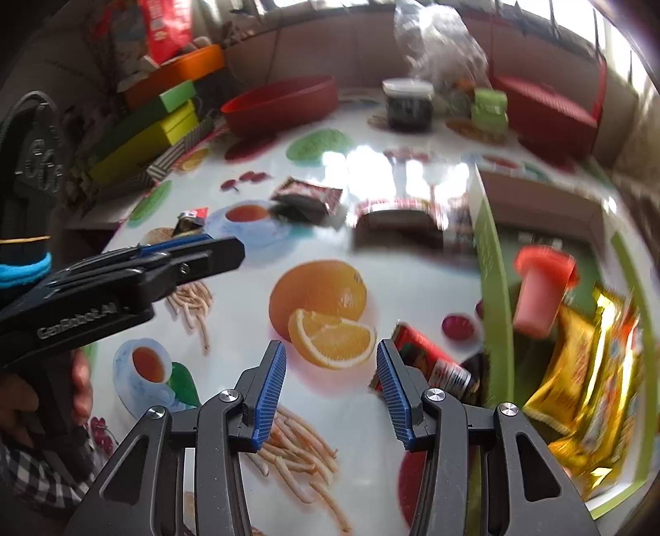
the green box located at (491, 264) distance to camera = 13 cm
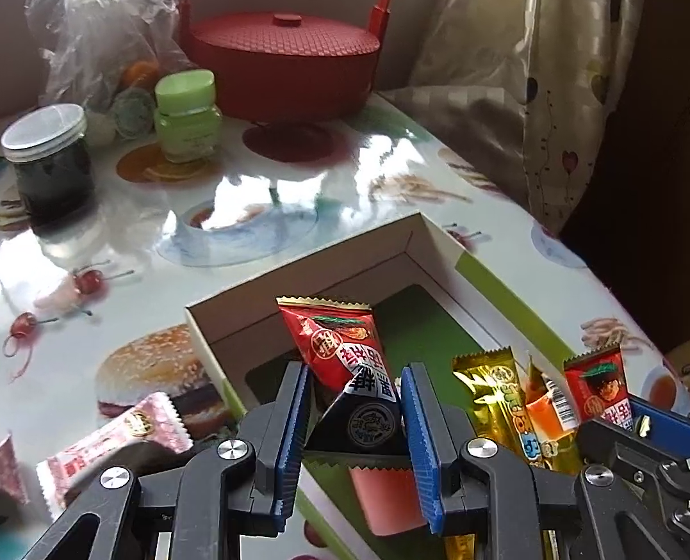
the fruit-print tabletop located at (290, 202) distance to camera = 28 cm
